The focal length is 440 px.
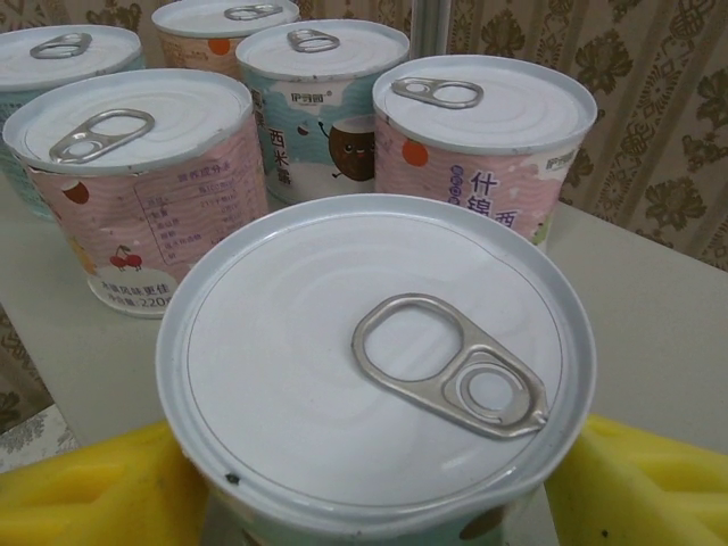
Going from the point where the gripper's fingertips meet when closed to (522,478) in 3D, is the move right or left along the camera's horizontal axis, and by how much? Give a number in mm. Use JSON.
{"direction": "right", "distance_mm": 19}

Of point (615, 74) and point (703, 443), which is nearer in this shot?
point (703, 443)

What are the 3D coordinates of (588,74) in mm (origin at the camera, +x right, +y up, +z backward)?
(275, 248, -547)

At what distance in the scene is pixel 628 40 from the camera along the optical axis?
49.8 centimetres

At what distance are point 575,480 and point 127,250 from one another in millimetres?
135

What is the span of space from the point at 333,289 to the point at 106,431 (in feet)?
0.304

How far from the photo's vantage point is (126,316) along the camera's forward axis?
16.1cm

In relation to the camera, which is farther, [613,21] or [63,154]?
[613,21]

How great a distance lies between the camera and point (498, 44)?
0.613 metres

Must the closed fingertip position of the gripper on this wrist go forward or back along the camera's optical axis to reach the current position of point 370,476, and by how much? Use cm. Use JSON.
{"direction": "back", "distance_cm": 3.4}

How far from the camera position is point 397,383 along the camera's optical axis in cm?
6.8

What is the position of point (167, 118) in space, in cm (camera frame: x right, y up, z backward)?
(-6.5, 5.0, -14.2)

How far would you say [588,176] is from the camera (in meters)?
0.609

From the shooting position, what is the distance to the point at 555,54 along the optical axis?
0.564 metres

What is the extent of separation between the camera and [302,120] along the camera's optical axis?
0.587 feet

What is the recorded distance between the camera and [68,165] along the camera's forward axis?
120mm

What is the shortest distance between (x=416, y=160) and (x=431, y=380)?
8.8cm

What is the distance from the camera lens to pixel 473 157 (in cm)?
13.0

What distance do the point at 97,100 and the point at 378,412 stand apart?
15.1 cm

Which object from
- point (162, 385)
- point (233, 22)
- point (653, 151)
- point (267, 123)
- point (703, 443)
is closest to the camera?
point (162, 385)

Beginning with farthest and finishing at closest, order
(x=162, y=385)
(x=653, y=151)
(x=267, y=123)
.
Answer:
(x=653, y=151), (x=267, y=123), (x=162, y=385)

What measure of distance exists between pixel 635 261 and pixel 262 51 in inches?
7.12

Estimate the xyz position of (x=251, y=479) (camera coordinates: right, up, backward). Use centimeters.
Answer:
(-1.5, -2.7, -5.9)

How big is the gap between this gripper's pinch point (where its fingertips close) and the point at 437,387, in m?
0.032

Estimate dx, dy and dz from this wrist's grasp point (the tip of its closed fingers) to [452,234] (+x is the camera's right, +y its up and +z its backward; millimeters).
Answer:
(17, 43, -3)

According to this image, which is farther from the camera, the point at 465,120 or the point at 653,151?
the point at 653,151

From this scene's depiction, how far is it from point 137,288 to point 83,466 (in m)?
0.090
